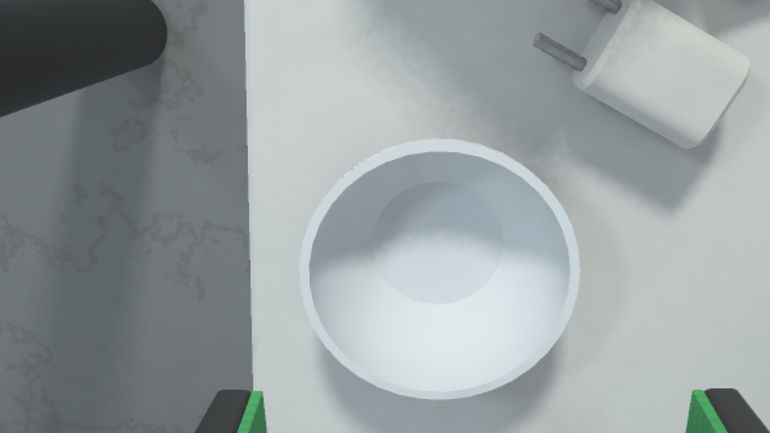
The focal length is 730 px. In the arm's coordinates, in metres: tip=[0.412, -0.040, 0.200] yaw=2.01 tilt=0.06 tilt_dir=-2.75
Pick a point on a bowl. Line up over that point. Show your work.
Bowl: pixel (440, 269)
Where the gripper would land: (455, 246)
Offset right in the picture ≈ -0.005 m
Offset up in the picture ≈ -0.009 m
Picture right, in the arm's axes = (cos(yaw), sin(yaw)) = (cos(2.01), sin(2.01)) = (-0.425, 0.905)
Picture up, in the arm's axes = (-sin(yaw), cos(yaw)) = (-0.905, -0.425)
Move = offset right × picture right + offset up × picture up = -0.005 × (-0.425, 0.905) + (-0.009) × (-0.905, -0.425) = (0.010, -0.001) m
New position = tip + move = (0.412, -0.040) + (0.010, -0.001) = (0.422, -0.041) m
Distance to move = √(0.010² + (-0.001)²) = 0.010 m
Lined up to begin with (within 0.02 m)? 0.010 < 0.02, so yes
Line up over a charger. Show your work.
Charger: pixel (653, 67)
Where the gripper would land: (455, 246)
Offset right in the picture ≈ 0.055 m
Offset up in the picture ≈ 0.063 m
Picture right, in the arm's axes = (cos(yaw), sin(yaw)) = (cos(2.01), sin(2.01)) = (-0.425, 0.905)
Picture up, in the arm's axes = (-sin(yaw), cos(yaw)) = (-0.905, -0.425)
Move = offset right × picture right + offset up × picture up = 0.055 × (-0.425, 0.905) + 0.063 × (-0.905, -0.425) = (-0.080, 0.023) m
New position = tip + move = (0.412, -0.040) + (-0.080, 0.023) = (0.332, -0.017) m
Distance to move = √((-0.080)² + 0.023²) = 0.083 m
Lined up to begin with (within 0.02 m)? 0.083 ≥ 0.02, so no
